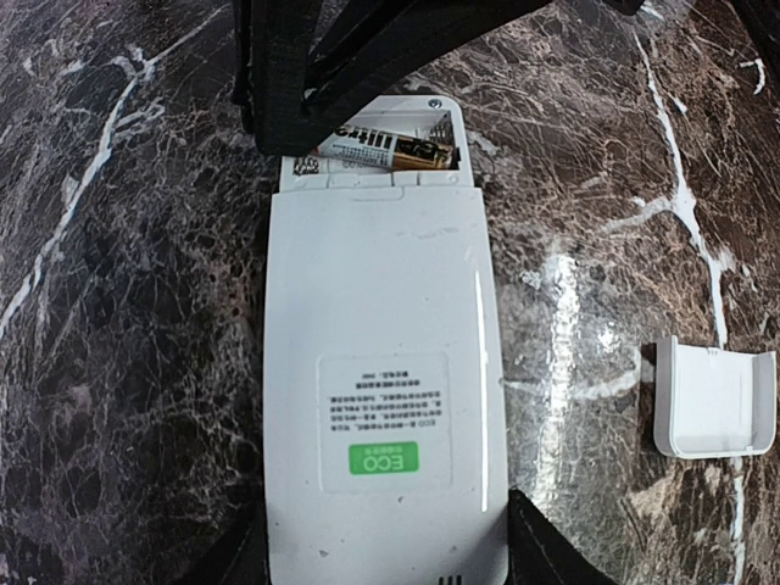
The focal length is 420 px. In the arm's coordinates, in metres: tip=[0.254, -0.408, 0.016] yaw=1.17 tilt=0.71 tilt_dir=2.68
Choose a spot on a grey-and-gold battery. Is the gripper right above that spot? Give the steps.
Grey-and-gold battery: at (358, 145)
Going straight down, the gripper lands at: (389, 515)
Error right in the image ~ -0.008 m
Error up in the image ~ 0.098 m
Image right, in the arm's axes = (cos(yaw), sin(yaw)) = (cos(1.17), sin(1.17)) = (0.390, 0.921)
Image up, in the arm's axes = (-sin(yaw), cos(yaw)) = (-0.921, 0.390)
Move = error right * image right + error up * image up = -0.008 * (0.390, 0.921) + 0.098 * (-0.921, 0.390) = (-0.093, 0.031) m
Goal = tip + move = (0.254, -0.408) + (-0.093, 0.031) = (0.161, -0.377) m
Distance to move = sqrt((-0.093)**2 + 0.031**2) = 0.098 m
Lined up (within 0.02 m)? 0.098 >= 0.02, so no
